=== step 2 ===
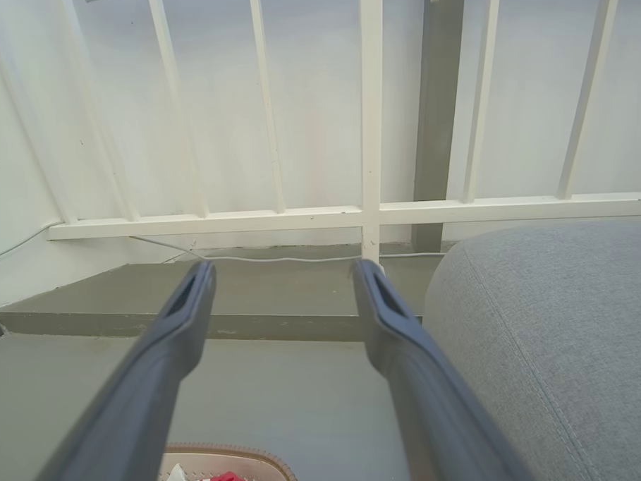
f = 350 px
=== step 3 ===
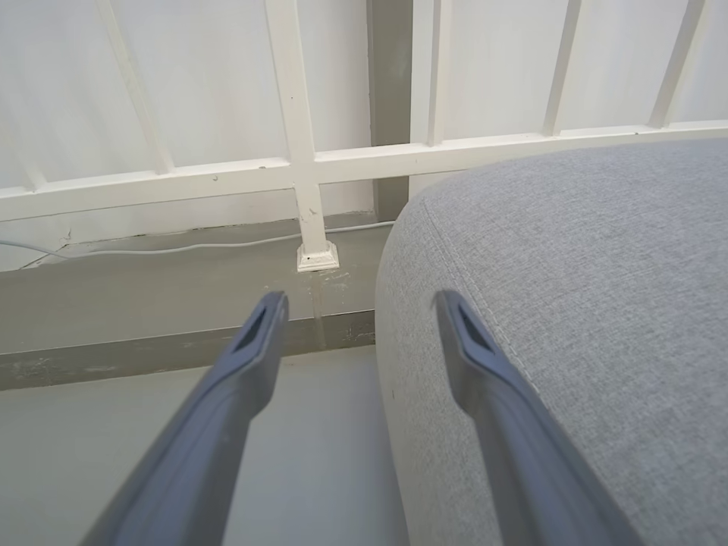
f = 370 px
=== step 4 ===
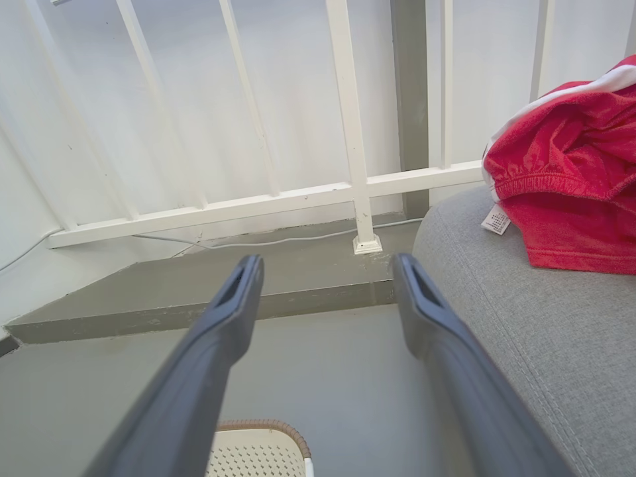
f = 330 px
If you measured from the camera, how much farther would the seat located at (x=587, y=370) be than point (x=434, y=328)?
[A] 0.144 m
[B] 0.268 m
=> [A] 0.144 m
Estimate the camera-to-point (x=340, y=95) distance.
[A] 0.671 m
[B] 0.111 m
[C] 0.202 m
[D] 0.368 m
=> [A] 0.671 m
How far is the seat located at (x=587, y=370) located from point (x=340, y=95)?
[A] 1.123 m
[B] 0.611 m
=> [B] 0.611 m
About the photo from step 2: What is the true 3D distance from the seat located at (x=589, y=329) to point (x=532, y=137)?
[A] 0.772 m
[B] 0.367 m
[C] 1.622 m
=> [A] 0.772 m
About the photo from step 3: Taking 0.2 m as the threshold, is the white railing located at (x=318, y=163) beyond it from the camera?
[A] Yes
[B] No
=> [A] Yes
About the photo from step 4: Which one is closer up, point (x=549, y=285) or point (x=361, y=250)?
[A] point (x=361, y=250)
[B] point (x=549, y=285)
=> [B] point (x=549, y=285)
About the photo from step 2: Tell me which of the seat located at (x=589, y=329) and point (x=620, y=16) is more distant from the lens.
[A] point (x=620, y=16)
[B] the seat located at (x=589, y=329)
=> [A] point (x=620, y=16)
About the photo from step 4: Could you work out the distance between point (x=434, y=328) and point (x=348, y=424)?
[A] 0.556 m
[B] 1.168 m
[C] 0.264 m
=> [A] 0.556 m
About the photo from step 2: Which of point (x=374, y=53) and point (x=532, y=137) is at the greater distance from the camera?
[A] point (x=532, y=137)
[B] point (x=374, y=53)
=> [A] point (x=532, y=137)
